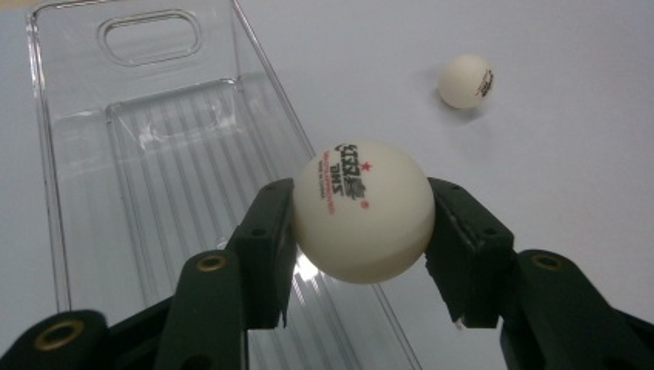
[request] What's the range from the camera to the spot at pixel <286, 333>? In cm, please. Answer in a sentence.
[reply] The spot at pixel <286, 333> lies at roughly 17.8 cm from the camera.
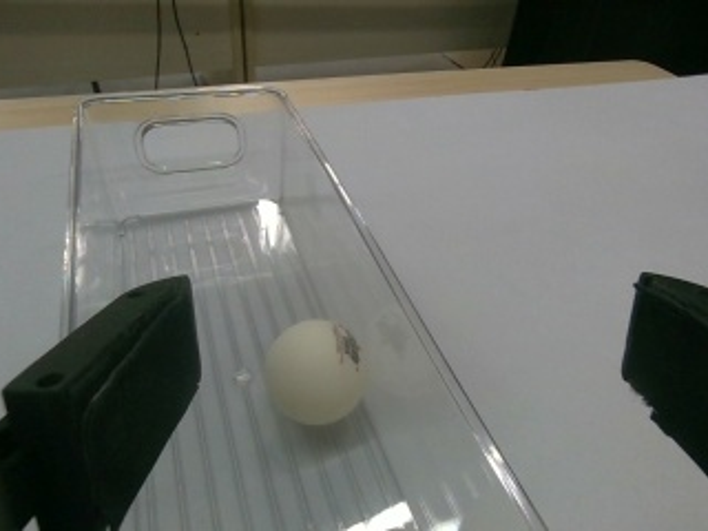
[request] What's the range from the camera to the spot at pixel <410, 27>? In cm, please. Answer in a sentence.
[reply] The spot at pixel <410, 27> lies at roughly 157.5 cm from the camera.
